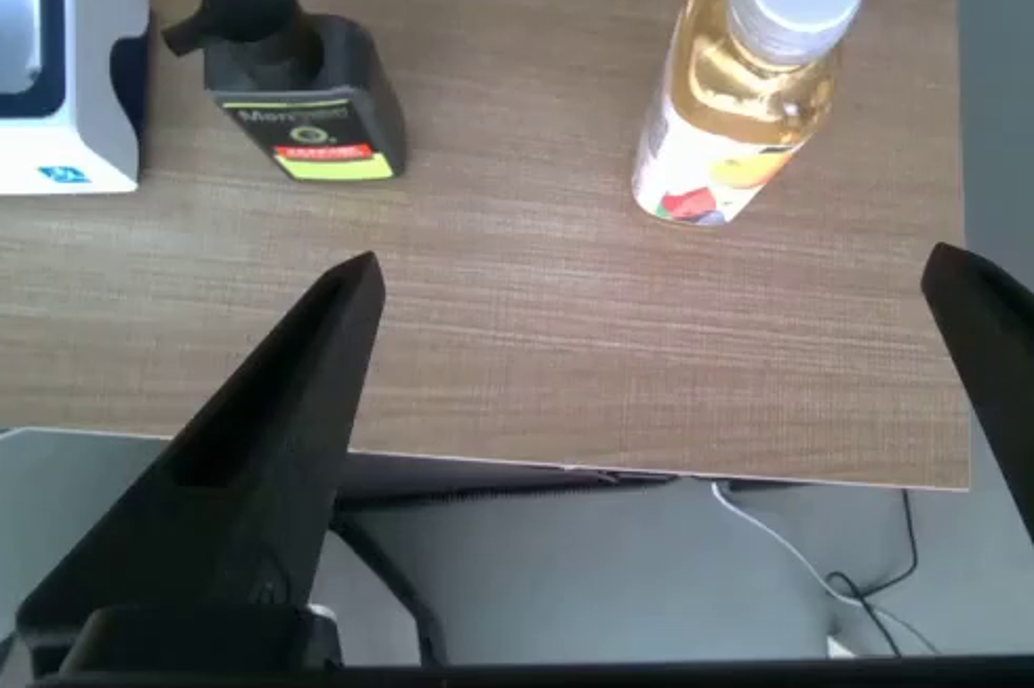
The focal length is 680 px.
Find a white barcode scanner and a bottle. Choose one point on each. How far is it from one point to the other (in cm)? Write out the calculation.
White barcode scanner: pixel (38, 13), depth ≈ 30.4 cm
Bottle: pixel (740, 106), depth ≈ 24.9 cm
Gap in the image plane ≈ 31.1 cm
Depth gap = 30.4 - 24.9 = 5.5 cm
Total distance = √(gap in the image plane² + depth gap²) = √(31.1² + 5.5²) = 31.6 cm
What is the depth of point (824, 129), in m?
0.401
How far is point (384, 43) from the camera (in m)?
0.379
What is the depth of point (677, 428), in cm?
35.7
